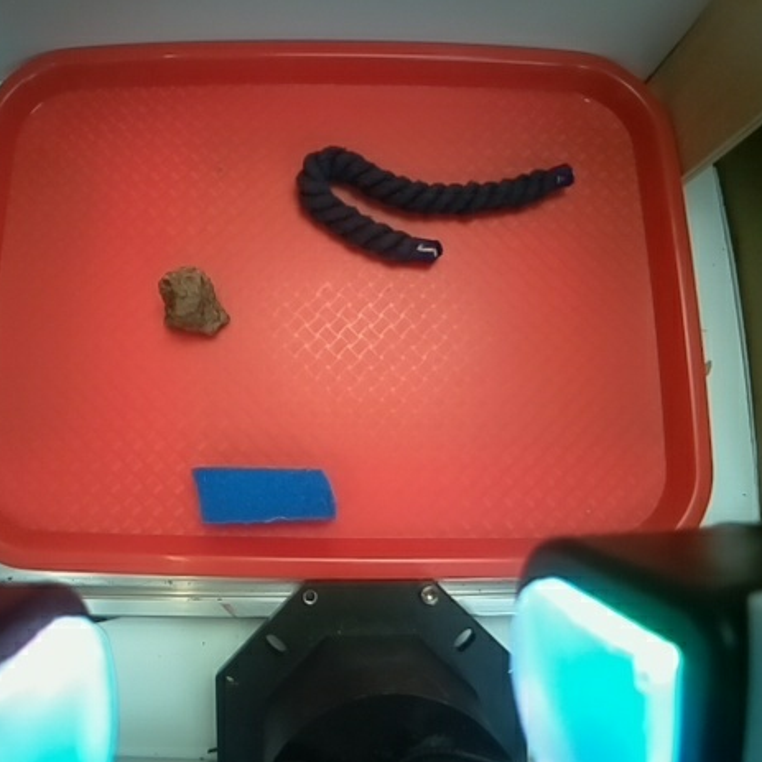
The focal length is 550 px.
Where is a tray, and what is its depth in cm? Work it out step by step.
Location: (492, 400)
Endpoints: (325, 43), (325, 576)
Apparent span = 576 - 43 = 533 px
True span ≈ 29.3 cm
Depth = focal length × true span / apparent span = 550 × 29.3 / 533 = 30.2 cm
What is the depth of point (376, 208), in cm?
30.0
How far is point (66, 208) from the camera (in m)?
0.30
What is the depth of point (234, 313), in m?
0.29
